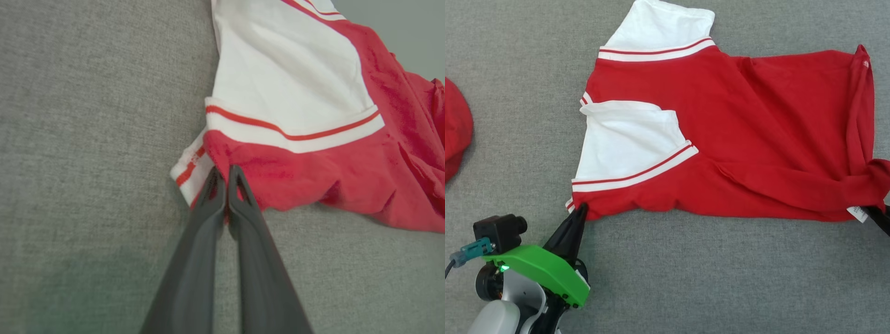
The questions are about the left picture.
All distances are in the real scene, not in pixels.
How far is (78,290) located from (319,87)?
0.598 ft

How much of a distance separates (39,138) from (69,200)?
28mm

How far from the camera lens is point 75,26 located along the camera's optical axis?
109 mm

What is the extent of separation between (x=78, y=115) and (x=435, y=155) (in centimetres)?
31.9

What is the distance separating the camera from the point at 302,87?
163mm

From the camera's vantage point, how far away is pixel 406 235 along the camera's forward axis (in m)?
0.192

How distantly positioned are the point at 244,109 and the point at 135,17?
8.4 centimetres

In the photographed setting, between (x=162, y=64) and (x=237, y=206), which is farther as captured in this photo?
(x=162, y=64)

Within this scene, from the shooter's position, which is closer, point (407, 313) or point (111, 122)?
point (111, 122)

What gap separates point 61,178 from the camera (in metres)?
0.088

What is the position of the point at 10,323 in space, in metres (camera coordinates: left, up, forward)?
(0.071, -0.052, 0.071)

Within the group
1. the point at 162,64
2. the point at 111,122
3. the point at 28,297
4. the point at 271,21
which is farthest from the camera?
the point at 271,21

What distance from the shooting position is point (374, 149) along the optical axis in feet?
0.573

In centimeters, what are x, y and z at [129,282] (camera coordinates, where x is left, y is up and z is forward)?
(3.7, -4.6, 9.0)

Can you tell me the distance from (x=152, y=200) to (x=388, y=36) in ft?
2.950

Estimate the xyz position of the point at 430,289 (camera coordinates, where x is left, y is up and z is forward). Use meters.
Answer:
(-0.181, -0.107, 0.192)

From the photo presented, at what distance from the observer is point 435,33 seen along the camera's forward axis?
0.658 m

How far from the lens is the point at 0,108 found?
0.084m

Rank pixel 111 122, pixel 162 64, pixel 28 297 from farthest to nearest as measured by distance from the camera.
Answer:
pixel 162 64 > pixel 111 122 > pixel 28 297

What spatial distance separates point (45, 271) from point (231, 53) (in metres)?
0.147

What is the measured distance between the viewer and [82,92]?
0.330 ft

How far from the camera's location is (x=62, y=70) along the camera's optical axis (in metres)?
0.099

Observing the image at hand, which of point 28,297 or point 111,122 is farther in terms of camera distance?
point 111,122
